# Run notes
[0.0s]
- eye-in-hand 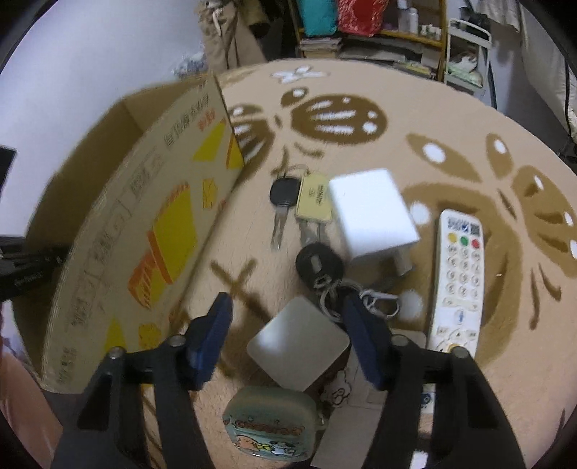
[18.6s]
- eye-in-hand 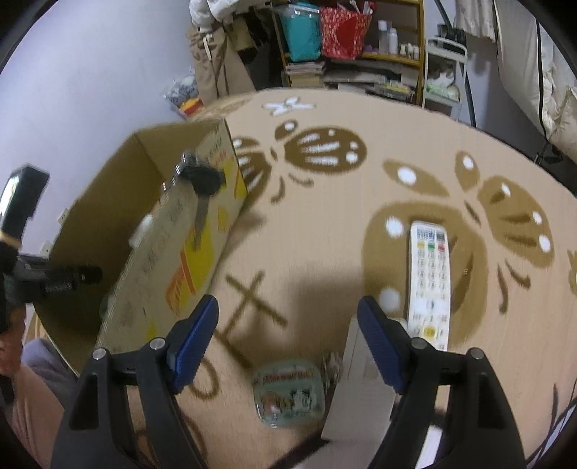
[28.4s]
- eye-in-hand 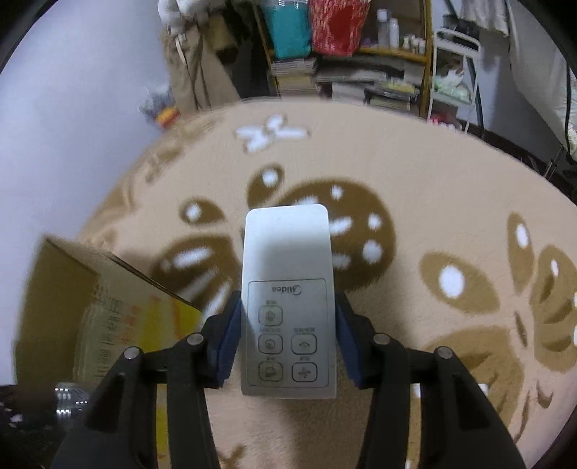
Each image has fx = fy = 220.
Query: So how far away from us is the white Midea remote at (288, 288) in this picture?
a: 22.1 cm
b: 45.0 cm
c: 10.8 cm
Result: c
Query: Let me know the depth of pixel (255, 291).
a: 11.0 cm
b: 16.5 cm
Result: a
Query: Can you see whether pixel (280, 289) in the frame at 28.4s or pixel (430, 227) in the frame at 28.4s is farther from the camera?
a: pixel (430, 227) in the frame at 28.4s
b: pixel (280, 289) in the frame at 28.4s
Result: a
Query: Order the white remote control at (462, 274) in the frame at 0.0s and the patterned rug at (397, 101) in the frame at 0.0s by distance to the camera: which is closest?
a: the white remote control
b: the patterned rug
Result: a
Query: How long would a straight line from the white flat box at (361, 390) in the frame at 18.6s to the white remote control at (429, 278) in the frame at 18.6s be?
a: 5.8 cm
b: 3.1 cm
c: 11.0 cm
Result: c
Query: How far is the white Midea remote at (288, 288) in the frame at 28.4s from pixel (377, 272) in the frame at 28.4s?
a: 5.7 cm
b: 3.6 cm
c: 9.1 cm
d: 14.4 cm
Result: c
